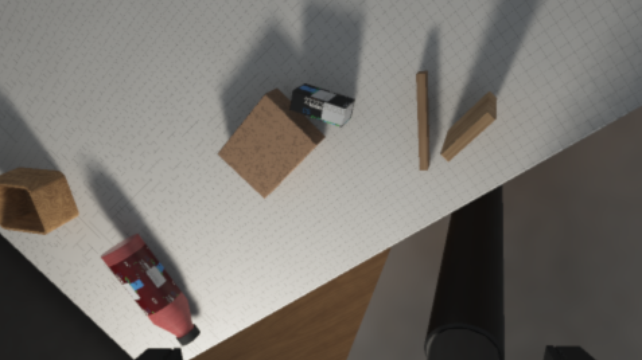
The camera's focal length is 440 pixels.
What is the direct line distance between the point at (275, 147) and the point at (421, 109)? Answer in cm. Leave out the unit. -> 15
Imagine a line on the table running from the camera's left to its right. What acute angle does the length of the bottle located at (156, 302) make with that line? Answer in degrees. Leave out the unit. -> 59
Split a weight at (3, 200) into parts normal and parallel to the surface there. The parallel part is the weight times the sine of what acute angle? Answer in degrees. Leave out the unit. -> 90
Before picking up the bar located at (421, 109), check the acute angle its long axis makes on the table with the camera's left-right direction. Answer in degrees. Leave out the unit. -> 82
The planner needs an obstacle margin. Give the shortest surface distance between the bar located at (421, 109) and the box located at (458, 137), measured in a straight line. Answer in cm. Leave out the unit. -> 2
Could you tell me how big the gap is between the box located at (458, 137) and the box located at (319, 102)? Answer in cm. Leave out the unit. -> 9
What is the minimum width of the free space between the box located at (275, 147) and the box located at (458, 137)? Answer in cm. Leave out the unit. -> 12
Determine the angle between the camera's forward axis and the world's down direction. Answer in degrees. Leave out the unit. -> 32
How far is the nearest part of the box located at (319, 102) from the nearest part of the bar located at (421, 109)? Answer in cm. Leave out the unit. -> 6
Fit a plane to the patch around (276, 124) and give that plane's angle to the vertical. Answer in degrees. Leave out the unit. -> 90
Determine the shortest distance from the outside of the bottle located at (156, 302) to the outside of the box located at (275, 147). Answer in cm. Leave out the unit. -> 19
